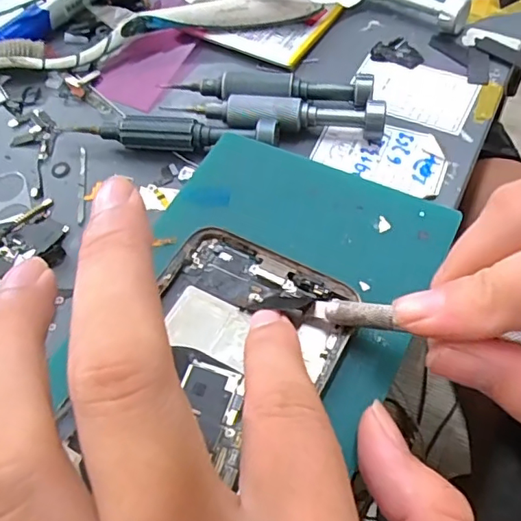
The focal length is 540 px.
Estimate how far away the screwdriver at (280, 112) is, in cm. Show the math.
Opposite edges: (162, 108), (385, 116)
True size across the view ≈ 10.4 cm
Size in pixels = √((385 − 162)² + (116 − 108)²) = 223 px
Depth = focal length × true size ÷ size in pixels = 540 × 10.4 ÷ 223 = 25.2 cm
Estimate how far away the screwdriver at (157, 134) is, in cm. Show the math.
Opposite edges: (60, 130), (279, 136)
True size across the view ≈ 10.2 cm
Size in pixels = √((279 − 60)² + (136 − 130)²) = 219 px
Depth = focal length × true size ÷ size in pixels = 540 × 10.2 ÷ 219 = 25.2 cm
